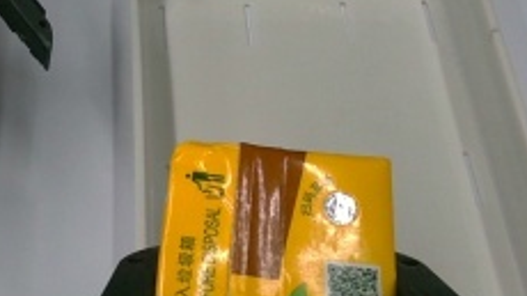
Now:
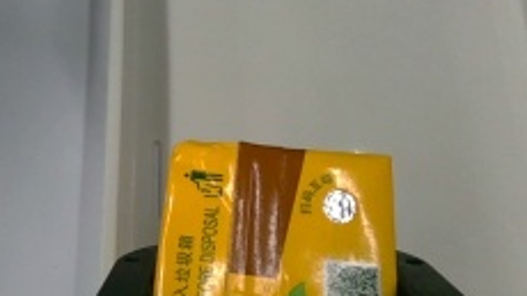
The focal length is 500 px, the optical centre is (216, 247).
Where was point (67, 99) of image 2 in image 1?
[100, 136]
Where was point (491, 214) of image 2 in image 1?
[417, 207]
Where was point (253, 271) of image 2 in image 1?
moved
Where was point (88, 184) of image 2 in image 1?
[118, 197]
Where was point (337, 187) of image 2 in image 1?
moved
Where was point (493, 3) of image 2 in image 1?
[417, 49]
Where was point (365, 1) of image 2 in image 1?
[319, 52]
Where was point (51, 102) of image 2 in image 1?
[88, 138]
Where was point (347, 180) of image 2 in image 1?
moved
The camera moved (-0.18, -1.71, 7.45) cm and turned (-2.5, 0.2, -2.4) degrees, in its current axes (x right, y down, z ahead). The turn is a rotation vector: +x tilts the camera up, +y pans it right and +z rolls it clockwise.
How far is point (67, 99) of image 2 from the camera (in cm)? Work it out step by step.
In image 1: (100, 136)
Lens distortion: small
Corrected for the turn = (100, 136) rotated by (2.5, -0.2, 2.4) degrees = (102, 108)
Disparity in x = 102 - 67 = 35 px
Pixels from centre = 102 - 216 = -114 px
Depth = (focal length * move right - pixels from centre * move ahead) / disparity = (500 * (-0.18) - (-114) * 7.45) / 35 = (-90 - (-849.3)) / 35 = 759.3 / 35 = 21.7 cm
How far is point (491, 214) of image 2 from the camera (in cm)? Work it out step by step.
In image 1: (417, 207)
Lens distortion: small
Corrected for the turn = (417, 207) rotated by (2.5, -0.2, 2.4) degrees = (418, 193)
Disparity in x = 418 - 491 = -73 px
Pixels from centre = 418 - 216 = 202 px
Depth = (focal length * move right - pixels from centre * move ahead) / disparity = (500 * (-0.18) - 202 * 7.45) / (-73) = (-90 - 1504.9) / (-73) = -1594.9 / (-73) = 21.8 cm
